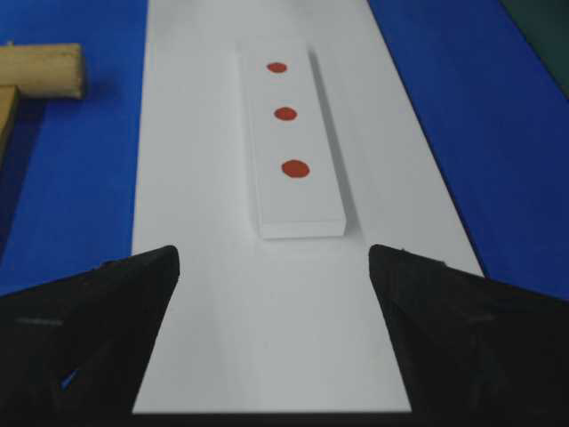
Comparing how far the point at column 135, row 227 and the point at column 442, row 84 are from the camera, the farther is the point at column 442, row 84.
The estimated depth of the point at column 449, row 288 from the camera is 10 centimetres.
The scene depth at the point at column 449, row 132 is 48 centimetres.
distance from the point at column 516, row 25 to the point at column 449, row 288 is roughly 59 centimetres
Given the point at column 491, row 292 and the point at column 516, row 25, the farther one from the lens is the point at column 516, row 25.
The z-distance from the camera to the point at column 192, row 88 is 50 centimetres.
